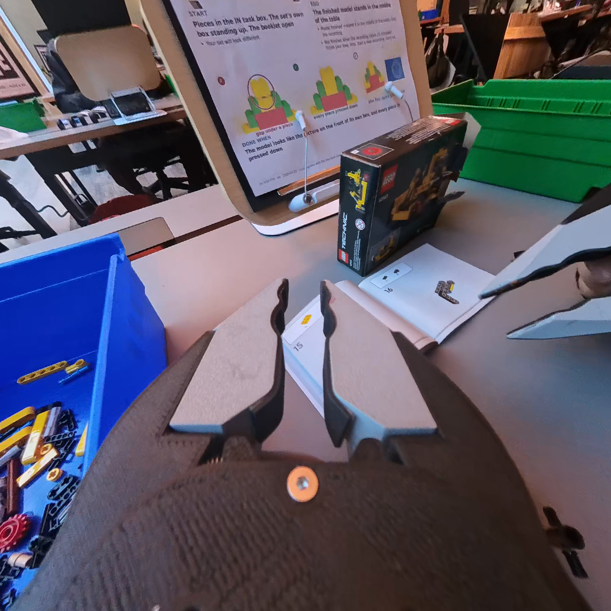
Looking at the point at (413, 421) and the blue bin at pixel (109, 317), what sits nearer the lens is the point at (413, 421).
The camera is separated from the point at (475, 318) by 24.3 cm.
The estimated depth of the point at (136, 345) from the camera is 17.3 cm.
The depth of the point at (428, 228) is 34.6 cm.
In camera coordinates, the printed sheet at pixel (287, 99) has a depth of 27.2 cm.
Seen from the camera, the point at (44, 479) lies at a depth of 17.9 cm.
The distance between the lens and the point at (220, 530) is 4.4 cm.
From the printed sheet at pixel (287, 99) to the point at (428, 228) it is 23.0 cm.
